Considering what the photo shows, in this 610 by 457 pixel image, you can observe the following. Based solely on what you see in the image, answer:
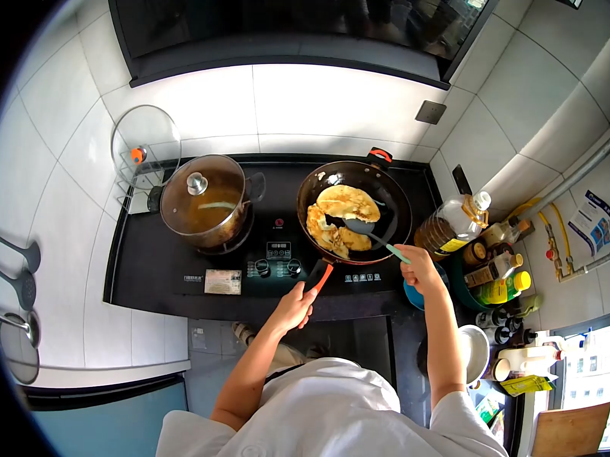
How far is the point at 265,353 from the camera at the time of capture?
1.216ft

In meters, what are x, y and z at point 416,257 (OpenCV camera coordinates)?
(0.214, 0.057, 0.413)

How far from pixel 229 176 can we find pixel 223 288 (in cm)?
34.1

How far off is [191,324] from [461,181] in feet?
5.701

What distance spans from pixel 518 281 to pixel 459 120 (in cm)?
60.4

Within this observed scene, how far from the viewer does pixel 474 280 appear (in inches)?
22.31

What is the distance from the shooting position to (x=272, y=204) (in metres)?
0.880

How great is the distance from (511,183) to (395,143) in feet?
1.531

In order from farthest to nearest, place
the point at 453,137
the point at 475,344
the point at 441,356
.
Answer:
the point at 453,137, the point at 475,344, the point at 441,356

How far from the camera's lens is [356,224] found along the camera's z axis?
26.03 inches

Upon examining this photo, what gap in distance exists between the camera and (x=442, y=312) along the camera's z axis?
1.127 feet

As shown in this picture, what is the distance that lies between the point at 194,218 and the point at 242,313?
1.026 feet

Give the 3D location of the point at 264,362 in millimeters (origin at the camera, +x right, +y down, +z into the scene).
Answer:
(-81, 240, 370)

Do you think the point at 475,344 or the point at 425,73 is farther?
the point at 475,344

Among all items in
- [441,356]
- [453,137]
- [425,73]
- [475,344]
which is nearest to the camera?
[441,356]

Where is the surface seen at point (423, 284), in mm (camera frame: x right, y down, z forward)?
(223, 109, 395)

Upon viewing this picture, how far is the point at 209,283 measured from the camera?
67.9 centimetres

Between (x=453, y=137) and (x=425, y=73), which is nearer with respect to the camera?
(x=425, y=73)

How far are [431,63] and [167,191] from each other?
0.802 metres

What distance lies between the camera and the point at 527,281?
41.5 cm

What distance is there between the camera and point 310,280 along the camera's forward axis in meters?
0.497

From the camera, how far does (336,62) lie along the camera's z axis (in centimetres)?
44.4
